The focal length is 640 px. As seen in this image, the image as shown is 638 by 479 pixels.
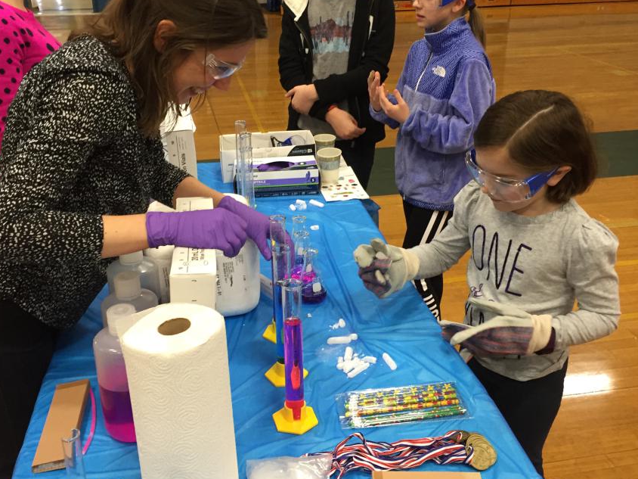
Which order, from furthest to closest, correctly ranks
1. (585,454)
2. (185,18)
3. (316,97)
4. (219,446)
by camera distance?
(316,97), (585,454), (185,18), (219,446)

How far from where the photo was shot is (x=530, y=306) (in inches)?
57.2

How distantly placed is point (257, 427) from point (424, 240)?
1.26 m

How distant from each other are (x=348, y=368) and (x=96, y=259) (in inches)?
22.5

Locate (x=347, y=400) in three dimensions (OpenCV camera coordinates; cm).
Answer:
(6, 32, 128)

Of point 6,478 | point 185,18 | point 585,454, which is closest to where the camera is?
point 185,18

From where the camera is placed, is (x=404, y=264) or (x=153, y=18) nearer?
(x=153, y=18)

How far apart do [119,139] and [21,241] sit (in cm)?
26

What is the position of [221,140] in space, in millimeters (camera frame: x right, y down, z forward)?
(-370, -374, 2411)

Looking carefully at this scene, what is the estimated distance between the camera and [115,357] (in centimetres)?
110

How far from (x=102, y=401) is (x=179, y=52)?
67cm

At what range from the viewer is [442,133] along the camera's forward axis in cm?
209

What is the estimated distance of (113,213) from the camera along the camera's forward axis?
1312 mm

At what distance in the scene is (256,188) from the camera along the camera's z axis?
2.24 m

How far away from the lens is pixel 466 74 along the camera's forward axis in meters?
2.09

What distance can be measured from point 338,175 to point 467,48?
63 centimetres

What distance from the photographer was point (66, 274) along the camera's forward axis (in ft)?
4.24

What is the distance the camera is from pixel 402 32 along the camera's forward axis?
28.6ft

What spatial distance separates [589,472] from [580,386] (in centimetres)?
45

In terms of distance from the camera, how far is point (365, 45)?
106 inches

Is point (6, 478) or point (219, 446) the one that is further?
point (6, 478)

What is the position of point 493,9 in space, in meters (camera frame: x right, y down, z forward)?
(2.88, -3.79, 10.48)

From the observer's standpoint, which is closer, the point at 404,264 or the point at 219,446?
the point at 219,446
